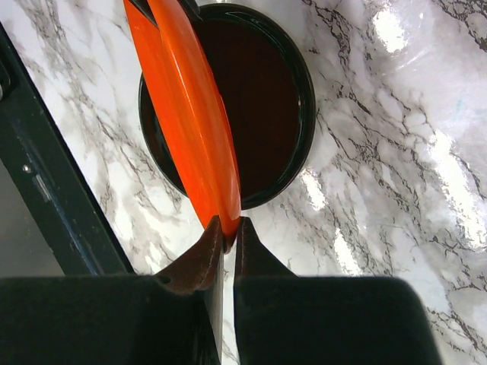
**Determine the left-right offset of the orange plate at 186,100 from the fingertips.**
left 0.013 metres

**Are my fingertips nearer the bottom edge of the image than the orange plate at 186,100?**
yes

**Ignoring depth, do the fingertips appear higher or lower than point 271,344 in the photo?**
higher

